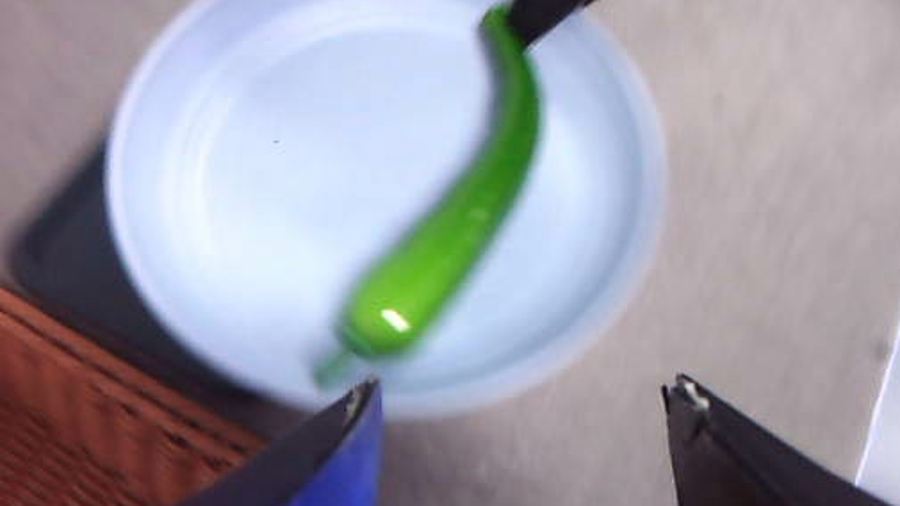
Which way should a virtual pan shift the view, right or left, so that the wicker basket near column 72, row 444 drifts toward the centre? left
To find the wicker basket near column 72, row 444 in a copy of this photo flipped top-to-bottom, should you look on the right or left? left
